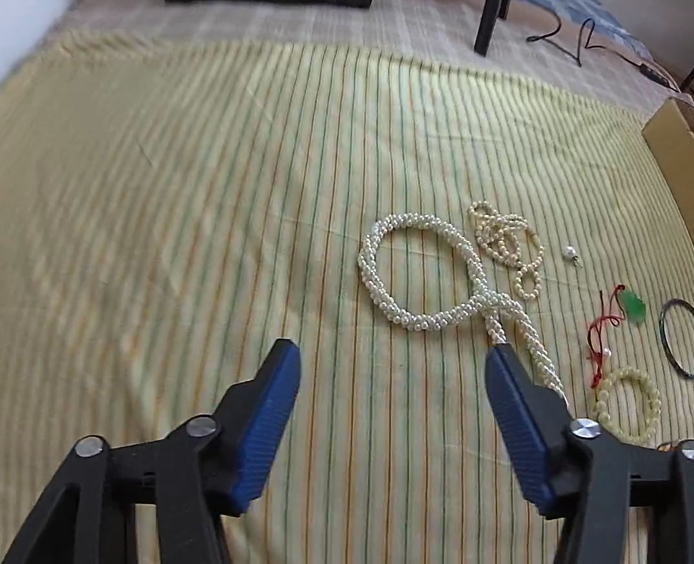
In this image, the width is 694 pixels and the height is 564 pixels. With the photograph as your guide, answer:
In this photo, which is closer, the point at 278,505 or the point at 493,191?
the point at 278,505

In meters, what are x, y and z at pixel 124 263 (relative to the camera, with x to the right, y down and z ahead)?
(-0.118, -0.007, 0.187)

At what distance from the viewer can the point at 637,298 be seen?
22.8cm

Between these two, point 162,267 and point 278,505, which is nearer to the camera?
point 278,505

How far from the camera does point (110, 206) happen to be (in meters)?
0.198

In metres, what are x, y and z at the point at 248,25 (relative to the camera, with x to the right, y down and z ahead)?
(-0.096, -0.227, 0.299)

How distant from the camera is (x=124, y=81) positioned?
0.241 m

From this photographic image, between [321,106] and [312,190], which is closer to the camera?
[312,190]

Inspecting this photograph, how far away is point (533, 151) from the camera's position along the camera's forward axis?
28.1 cm

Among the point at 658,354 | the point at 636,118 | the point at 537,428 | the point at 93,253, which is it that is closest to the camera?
the point at 537,428

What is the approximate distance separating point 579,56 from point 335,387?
51.9 cm

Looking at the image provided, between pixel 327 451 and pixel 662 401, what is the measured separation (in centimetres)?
22.2

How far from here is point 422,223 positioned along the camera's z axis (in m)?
0.224

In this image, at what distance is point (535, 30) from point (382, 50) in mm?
271

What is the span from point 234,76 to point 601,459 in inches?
11.96

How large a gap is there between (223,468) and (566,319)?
0.700 feet

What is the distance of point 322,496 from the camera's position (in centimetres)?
15.9

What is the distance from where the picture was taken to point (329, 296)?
0.659 ft

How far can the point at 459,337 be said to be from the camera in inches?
7.95

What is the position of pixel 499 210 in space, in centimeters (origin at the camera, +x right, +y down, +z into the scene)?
(9.9, -4.6, 24.4)

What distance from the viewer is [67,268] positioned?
0.179 meters

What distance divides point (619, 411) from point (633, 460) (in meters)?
0.172

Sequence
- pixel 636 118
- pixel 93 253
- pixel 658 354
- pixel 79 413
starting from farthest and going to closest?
1. pixel 636 118
2. pixel 658 354
3. pixel 93 253
4. pixel 79 413
